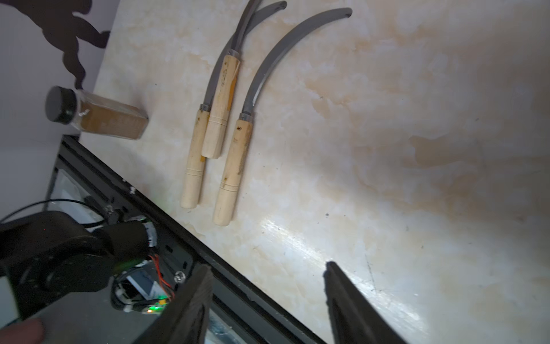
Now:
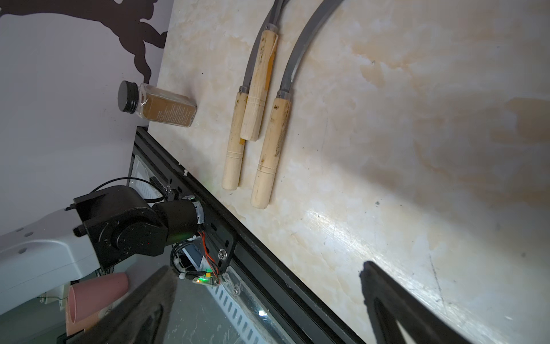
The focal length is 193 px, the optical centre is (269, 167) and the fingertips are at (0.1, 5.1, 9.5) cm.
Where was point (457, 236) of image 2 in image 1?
[383, 238]
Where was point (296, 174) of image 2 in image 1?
[258, 191]
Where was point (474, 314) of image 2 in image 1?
[395, 296]
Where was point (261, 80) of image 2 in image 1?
[224, 101]
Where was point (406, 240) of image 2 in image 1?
[349, 244]
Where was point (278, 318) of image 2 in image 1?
[240, 333]
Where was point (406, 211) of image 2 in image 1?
[349, 220]
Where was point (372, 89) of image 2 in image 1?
[321, 119]
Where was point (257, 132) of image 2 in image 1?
[219, 150]
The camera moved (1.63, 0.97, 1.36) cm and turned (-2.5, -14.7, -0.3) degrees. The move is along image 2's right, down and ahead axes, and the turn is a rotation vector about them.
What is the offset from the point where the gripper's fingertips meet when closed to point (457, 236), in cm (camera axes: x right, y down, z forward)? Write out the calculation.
Match in image 1: (383, 238)
Lens distortion: small
Corrected for the turn = (383, 238) rotated by (2.5, 14.7, 0.3) degrees = (460, 244)
Shift in y = 244 - 236 = 8 px, too small to triangulate
Depth ~ 14.9 cm
Right of the camera ~ 14.6 cm
Down from the camera ~ 5.1 cm
Offset = (right, down, depth) - fingertips = (14.6, 5.1, 14.9) - (0.1, 5.1, 9.5) = (14.5, 0.0, 5.4) cm
Is that point where the fingertips would close? no
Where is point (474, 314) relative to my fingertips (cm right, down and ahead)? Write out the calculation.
Match in image 1: (395, 296)
Lens distortion: small
Corrected for the turn = (395, 296) rotated by (2.5, 14.7, 0.3) degrees = (475, 314)
Shift in x = 475 - 474 = 1 px, too small to triangulate
Depth ~ 14.3 cm
Right of the camera ~ 15.3 cm
Down from the camera ~ 10.2 cm
Offset = (right, down, depth) - fingertips = (15.3, 10.2, 14.3) - (0.1, 5.1, 9.5) = (15.2, 5.1, 4.8) cm
Is that point where the fingertips would close? no
